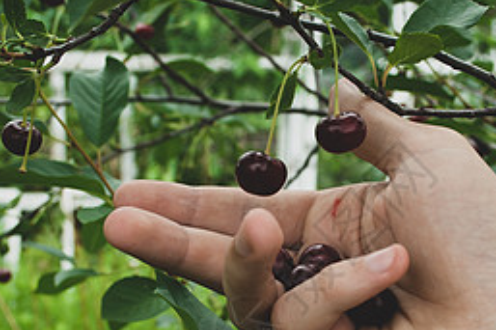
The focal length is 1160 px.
Prompt: From this vantage point, how far off is the dark red cherry @ <261, 174>? (Unit: cm)
Response: 47.9

Prompt: What's the range from the camera to point <398, 147>? (Unit: cm)
Response: 50.7

Prompt: I need to know: is point <363, 97> over 100 cm from the camera? Write 1 for yes and 0 for no.
Response: 0

